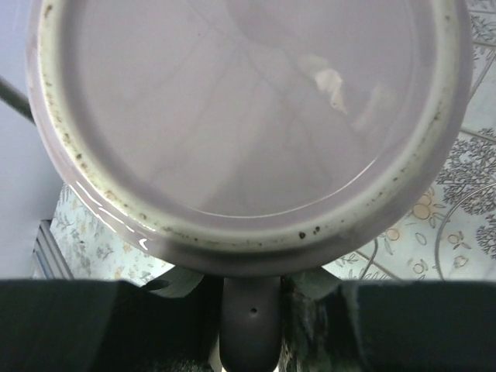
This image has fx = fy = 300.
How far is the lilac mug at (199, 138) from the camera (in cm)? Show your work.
Actual span ≈ 9.1 cm
Endpoints: (43, 138), (455, 138)
Span in the image = 455 − 43 = 412 px
Distance = focal length × actual span ÷ span in the image = 300 × 9.1 ÷ 412 = 6.6 cm
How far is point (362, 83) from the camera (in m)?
0.07
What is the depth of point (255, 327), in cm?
8.4
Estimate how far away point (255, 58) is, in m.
0.07
